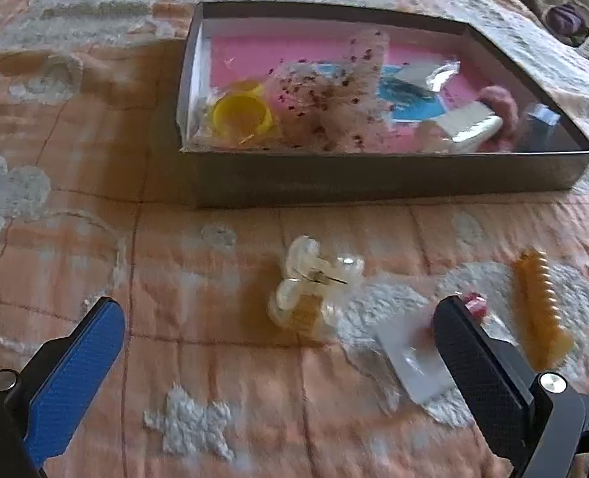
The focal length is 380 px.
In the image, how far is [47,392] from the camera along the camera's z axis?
6.4 cm

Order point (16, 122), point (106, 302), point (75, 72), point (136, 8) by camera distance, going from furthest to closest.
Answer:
point (136, 8) > point (75, 72) > point (16, 122) > point (106, 302)

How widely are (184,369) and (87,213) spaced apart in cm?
10.1

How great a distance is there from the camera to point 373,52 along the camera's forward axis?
0.205 m

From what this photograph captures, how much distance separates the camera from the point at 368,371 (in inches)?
6.39

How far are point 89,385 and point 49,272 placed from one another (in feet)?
0.345

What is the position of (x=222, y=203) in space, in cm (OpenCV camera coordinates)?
(-3.8, -1.9, 19.9)

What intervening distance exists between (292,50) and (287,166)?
0.191 m

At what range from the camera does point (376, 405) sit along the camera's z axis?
154 mm

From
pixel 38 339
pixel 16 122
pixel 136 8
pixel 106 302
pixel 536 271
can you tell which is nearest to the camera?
pixel 106 302

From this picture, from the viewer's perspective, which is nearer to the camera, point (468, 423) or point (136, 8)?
point (468, 423)

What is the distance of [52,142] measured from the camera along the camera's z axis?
0.702ft

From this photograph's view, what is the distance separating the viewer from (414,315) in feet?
0.593

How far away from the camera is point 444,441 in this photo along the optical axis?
0.147m

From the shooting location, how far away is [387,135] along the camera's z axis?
0.193 metres

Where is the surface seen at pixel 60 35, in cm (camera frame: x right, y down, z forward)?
(-25.1, -21.3, 30.9)

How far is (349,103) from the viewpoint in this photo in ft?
0.665

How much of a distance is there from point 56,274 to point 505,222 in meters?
0.264

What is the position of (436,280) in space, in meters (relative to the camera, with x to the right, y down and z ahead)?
(0.076, 0.023, 0.194)

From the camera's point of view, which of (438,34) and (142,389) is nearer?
(142,389)

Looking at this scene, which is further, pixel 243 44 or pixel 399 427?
pixel 243 44

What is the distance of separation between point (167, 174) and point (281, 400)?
0.456 feet

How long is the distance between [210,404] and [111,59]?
28.9 centimetres
